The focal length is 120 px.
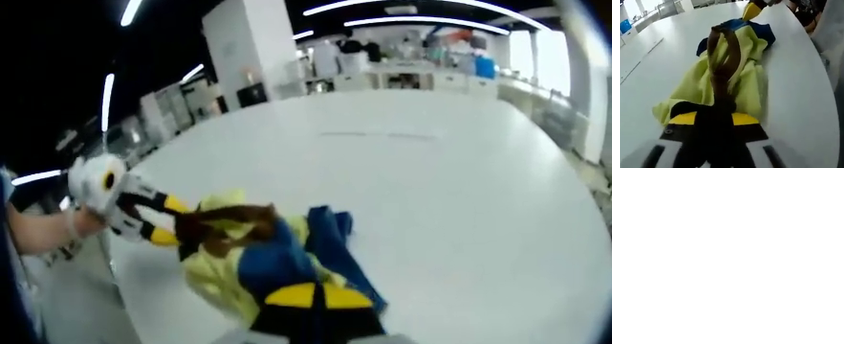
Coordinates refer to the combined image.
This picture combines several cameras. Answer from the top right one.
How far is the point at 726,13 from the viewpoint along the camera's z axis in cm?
49.2

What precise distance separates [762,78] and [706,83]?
9.6cm

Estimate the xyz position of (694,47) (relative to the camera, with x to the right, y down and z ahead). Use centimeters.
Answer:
(-11.2, -10.8, 32.4)

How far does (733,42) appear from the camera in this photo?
0.172 metres

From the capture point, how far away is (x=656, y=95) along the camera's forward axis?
0.721ft

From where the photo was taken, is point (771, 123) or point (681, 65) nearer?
point (771, 123)

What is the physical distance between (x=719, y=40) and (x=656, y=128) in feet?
0.627

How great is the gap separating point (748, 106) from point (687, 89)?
0.296ft

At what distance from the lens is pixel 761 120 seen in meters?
0.160

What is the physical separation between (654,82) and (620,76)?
9.42 inches

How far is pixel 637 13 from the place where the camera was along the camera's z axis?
368.0 centimetres

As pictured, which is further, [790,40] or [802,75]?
[790,40]

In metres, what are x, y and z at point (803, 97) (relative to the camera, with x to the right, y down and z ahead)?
(0.116, 0.027, 0.165)

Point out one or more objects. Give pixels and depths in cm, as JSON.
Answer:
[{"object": "garment", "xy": [743, 72], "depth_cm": 17.1}, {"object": "thin pale strip", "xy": [640, 62], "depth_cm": 34.2}]

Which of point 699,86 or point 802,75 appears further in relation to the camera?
point 802,75

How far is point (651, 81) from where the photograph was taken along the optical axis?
25.5cm

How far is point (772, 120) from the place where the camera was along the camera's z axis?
0.511 ft

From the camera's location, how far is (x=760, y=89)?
0.185 m
